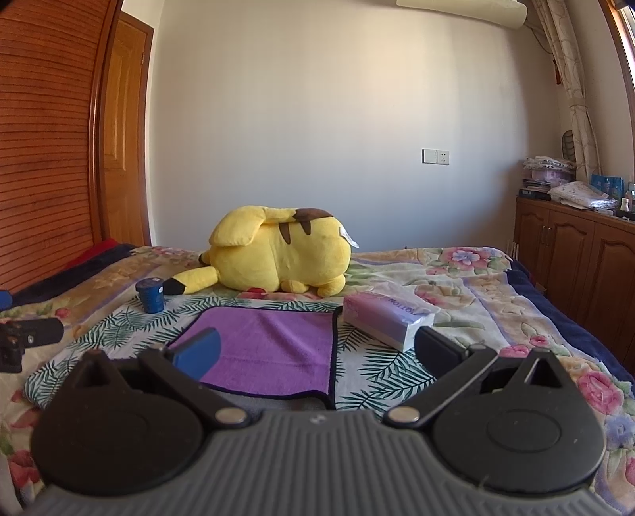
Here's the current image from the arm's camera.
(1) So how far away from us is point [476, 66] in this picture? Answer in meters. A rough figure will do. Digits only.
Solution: 1.35
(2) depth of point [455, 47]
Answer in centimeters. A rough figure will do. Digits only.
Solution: 133
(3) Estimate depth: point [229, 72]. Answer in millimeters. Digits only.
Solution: 1519
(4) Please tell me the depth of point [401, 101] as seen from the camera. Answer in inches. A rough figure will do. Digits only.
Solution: 59
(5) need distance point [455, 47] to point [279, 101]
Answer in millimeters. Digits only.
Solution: 1176
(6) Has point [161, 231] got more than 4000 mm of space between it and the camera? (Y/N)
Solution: N
